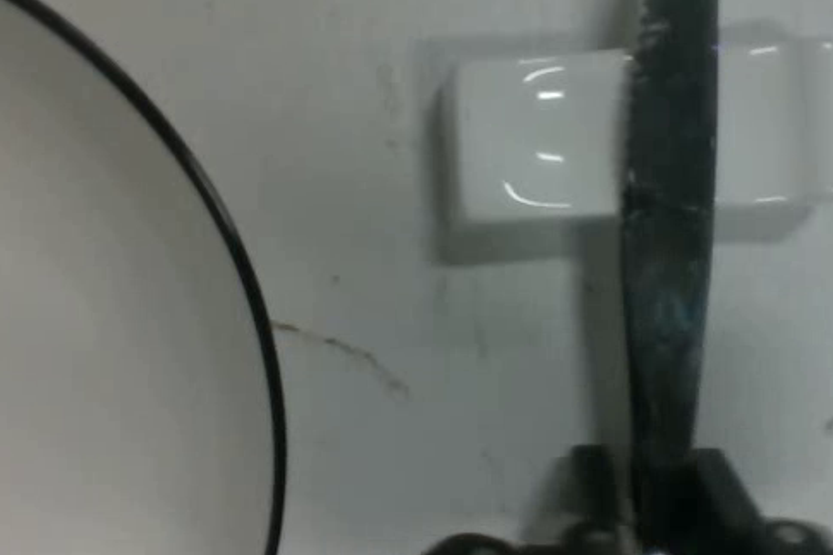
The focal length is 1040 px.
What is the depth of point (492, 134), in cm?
18.7
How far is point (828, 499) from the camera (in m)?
0.209
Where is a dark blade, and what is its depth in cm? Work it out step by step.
Pixel: (672, 251)
Endpoints: (620, 183), (715, 187)
Size in the image = √((715 - 620)² + (187 - 183)²) = 95 px
Physical size ≈ 1.7 cm
Distance from the camera = focal length × physical size / size in the image = 1040 × 1.7 / 95 = 18.6 cm
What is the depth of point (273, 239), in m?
0.201
